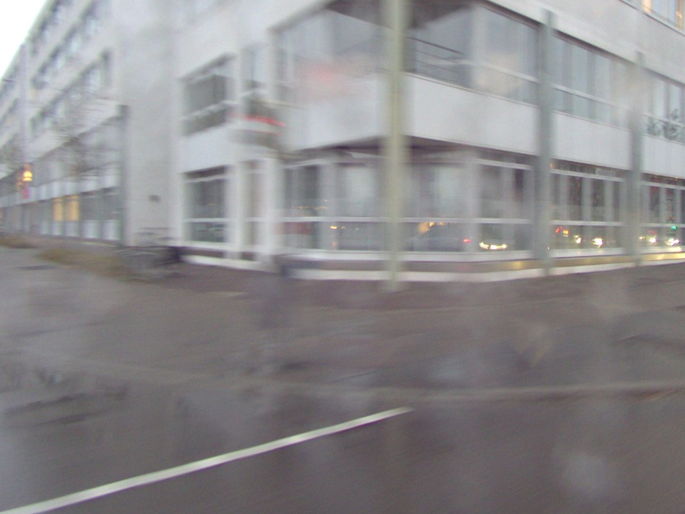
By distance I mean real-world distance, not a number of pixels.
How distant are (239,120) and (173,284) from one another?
6501mm

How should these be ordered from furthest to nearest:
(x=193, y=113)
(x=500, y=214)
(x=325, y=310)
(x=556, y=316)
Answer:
(x=193, y=113), (x=500, y=214), (x=325, y=310), (x=556, y=316)

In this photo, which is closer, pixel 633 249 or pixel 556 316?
pixel 556 316

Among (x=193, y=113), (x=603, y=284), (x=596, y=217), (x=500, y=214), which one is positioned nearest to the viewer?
(x=603, y=284)

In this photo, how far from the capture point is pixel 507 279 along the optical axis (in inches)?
538

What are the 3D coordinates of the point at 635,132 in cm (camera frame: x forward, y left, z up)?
(1796, -984, 403)

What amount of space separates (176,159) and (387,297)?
13.9 metres

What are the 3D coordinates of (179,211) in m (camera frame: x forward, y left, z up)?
(21.98, 6.27, 1.72)

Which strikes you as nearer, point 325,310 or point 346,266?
point 325,310

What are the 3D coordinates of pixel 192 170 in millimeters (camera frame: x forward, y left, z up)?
(21748, 5776, 3211)

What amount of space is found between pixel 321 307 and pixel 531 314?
3680mm

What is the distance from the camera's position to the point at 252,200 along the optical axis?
17895 millimetres

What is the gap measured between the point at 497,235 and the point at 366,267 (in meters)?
3.41

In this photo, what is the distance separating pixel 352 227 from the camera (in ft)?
46.9

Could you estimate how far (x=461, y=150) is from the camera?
13.9 m

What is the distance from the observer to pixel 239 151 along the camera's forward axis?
17595 mm

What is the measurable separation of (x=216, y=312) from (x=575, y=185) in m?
15.3

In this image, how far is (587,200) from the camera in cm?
1677

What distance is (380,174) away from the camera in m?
13.9

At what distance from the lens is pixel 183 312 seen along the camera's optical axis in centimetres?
974

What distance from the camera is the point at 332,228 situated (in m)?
14.2

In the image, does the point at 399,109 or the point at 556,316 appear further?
the point at 399,109

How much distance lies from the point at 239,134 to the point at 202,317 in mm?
9602
